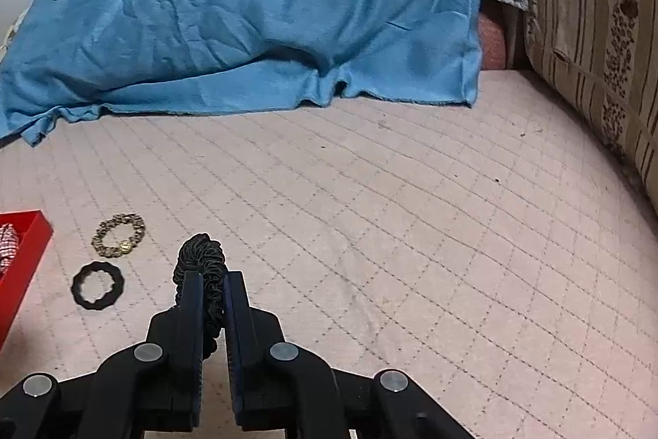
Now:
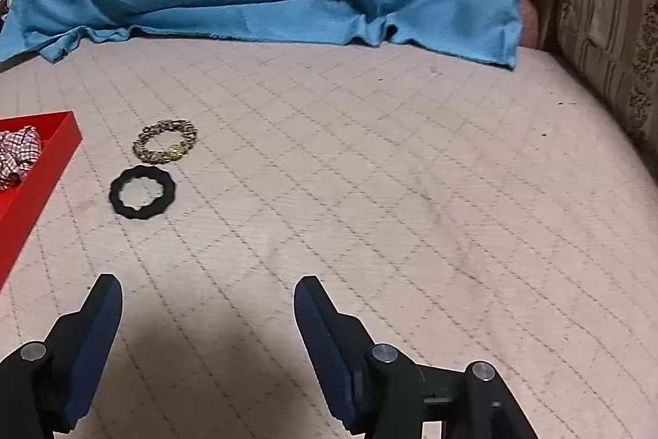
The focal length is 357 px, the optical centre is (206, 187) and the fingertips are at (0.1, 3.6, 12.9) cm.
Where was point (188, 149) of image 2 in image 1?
[136, 243]
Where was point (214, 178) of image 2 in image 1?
[155, 271]
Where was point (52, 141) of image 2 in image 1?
[26, 238]
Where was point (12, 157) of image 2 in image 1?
out of view
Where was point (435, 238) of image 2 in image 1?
[348, 320]
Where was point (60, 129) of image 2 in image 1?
[32, 227]
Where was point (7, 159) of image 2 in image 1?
out of view
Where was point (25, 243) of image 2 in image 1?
[8, 332]
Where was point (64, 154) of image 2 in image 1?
[37, 249]
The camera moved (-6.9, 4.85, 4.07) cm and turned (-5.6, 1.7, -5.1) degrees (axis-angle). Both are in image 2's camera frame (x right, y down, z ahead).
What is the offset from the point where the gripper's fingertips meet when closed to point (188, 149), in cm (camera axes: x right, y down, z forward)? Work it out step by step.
Same point in image 1: (136, 243)
Lens distortion: small
With the camera's turn undone = (136, 243) rotated by (5.6, -1.7, 5.1) degrees = (123, 201)
Parallax in x = 123 − 188 = -65 px
Pixels from centre = 123 − 206 = -83 px
Depth = (focal length × move right − pixels from centre × move ahead) / parallax = (357 × (-6.9) − (-83) × 4.07) / (-65) = (-2463.3 − (-337.81)) / (-65) = -2125.49 / (-65) = 32.7 cm
Right of the camera = (x − centre x) × depth / focal length = (188 − 206) × 32.7 / 357 = -1.6 cm
Down from the camera = (y − centre y) × depth / focal length = (149 − 187) × 32.7 / 357 = -3.5 cm
From the fingertips = (right, down, depth) − fingertips = (-1.6, -3.5, 32.7) − (0.1, 3.6, 12.9) = (-1.7, -7.1, 19.8) cm
Between the fingers? no
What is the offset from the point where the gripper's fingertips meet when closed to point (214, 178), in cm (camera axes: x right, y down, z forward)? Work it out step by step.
Same point in image 1: (155, 271)
Lens distortion: small
With the camera's turn undone = (155, 271) rotated by (5.6, -1.7, 5.1) degrees = (139, 230)
Parallax in x = 139 − 214 = -75 px
Pixels from centre = 139 − 206 = -67 px
Depth = (focal length × move right − pixels from centre × move ahead) / parallax = (357 × (-6.9) − (-67) × 4.07) / (-75) = (-2463.3 − (-272.69)) / (-75) = -2190.61 / (-75) = 29.2 cm
Right of the camera = (x − centre x) × depth / focal length = (214 − 206) × 29.2 / 357 = 0.7 cm
Down from the camera = (y − centre y) × depth / focal length = (178 − 187) × 29.2 / 357 = -0.7 cm
From the fingertips = (right, down, depth) − fingertips = (0.7, -0.7, 29.2) − (0.1, 3.6, 12.9) = (0.6, -4.3, 16.3) cm
Between the fingers? no
